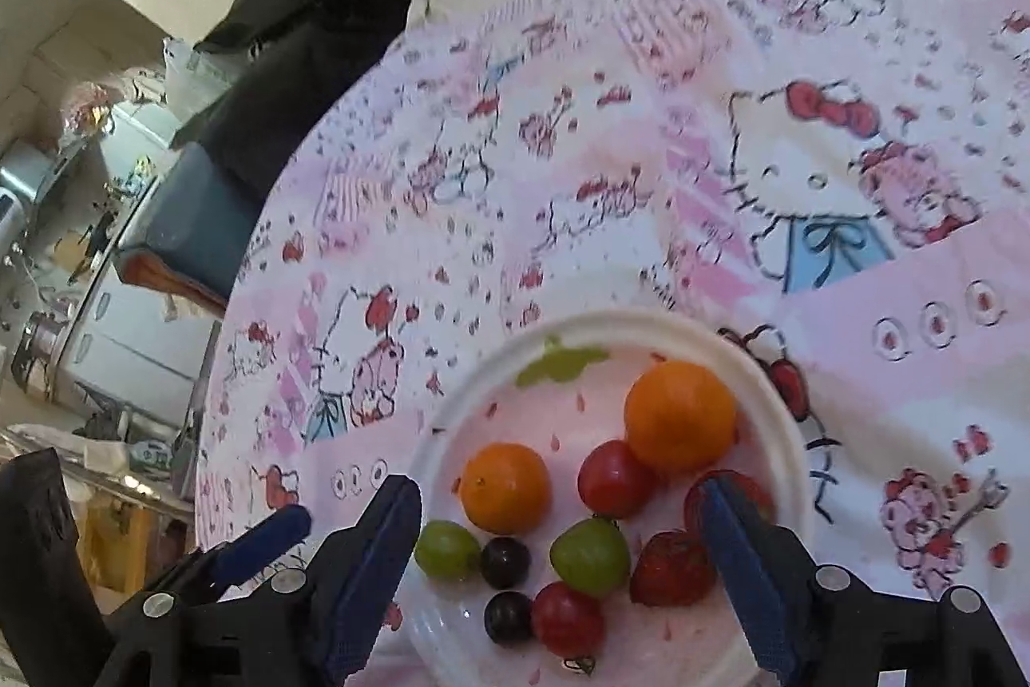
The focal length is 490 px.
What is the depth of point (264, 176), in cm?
51.0
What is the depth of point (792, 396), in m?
0.173
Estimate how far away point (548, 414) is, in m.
0.248
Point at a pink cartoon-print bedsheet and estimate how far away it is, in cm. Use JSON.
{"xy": [892, 121], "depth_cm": 18.1}
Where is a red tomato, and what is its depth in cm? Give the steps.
Position in the image: (612, 481)
Edges: (588, 456), (641, 509)
Span in pixels = sqrt((641 - 588)**2 + (509 - 456)**2) = 75 px
True span ~ 3.1 cm
Distance from the camera = focal length * true span / span in pixels = 490 * 3.1 / 75 = 20.3 cm
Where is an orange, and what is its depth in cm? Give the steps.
Position in the image: (679, 413)
Edges: (676, 360), (684, 473)
Span in pixels = sqrt((684 - 676)**2 + (473 - 360)**2) = 113 px
True span ~ 4.2 cm
Distance from the camera = focal length * true span / span in pixels = 490 * 4.2 / 113 = 18.2 cm
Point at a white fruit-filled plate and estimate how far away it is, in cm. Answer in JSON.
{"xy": [670, 669], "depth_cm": 16.1}
